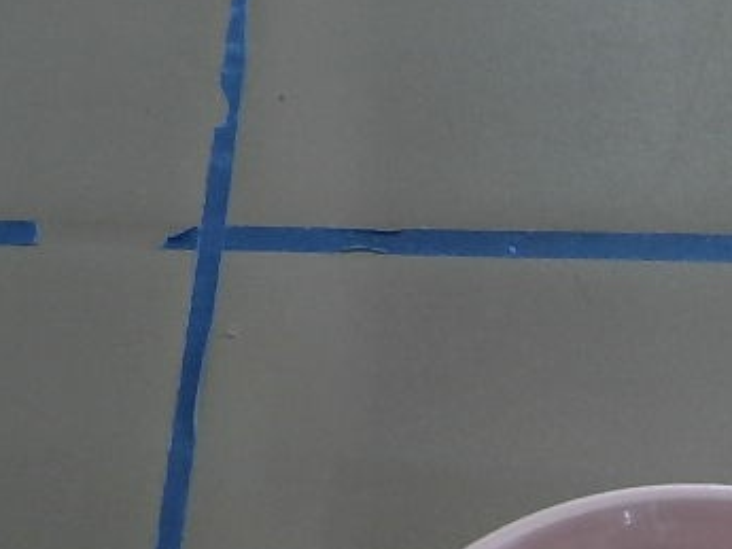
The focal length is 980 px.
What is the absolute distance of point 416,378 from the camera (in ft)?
1.140

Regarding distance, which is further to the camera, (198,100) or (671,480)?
(198,100)

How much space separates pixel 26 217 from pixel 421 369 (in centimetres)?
17.2

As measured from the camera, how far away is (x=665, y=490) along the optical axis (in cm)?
22.5

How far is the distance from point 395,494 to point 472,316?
0.069 metres

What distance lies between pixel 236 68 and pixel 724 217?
0.196 meters

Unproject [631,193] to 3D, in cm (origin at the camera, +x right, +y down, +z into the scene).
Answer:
(9.5, -2.9, 35.3)

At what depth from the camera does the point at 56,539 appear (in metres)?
0.355

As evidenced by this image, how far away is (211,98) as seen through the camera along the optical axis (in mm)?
399

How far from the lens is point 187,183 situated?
0.389 m

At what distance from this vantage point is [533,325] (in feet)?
1.133

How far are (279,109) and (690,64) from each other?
0.156m

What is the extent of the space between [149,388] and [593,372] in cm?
16.2

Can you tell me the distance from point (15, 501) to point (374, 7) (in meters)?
0.234

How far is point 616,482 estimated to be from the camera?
0.323 metres

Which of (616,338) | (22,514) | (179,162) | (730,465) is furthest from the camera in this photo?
(179,162)

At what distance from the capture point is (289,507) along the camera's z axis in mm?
342

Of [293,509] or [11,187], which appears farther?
[11,187]

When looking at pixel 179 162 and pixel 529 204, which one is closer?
pixel 529 204

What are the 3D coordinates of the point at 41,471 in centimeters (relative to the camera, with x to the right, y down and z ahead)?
(-12.0, 7.3, 36.4)

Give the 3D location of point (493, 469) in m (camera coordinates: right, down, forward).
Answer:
(0.044, 0.067, 0.332)

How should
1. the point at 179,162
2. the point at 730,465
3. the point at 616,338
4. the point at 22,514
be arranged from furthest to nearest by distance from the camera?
the point at 179,162, the point at 22,514, the point at 616,338, the point at 730,465

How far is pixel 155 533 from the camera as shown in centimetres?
34.8
